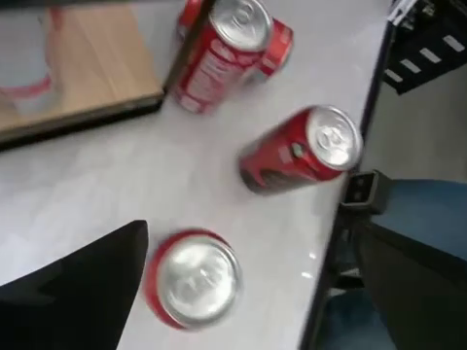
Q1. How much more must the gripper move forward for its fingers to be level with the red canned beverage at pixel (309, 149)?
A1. Around 0.137 m forward.

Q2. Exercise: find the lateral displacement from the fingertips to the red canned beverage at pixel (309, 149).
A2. Roughly 0.059 m to the right.

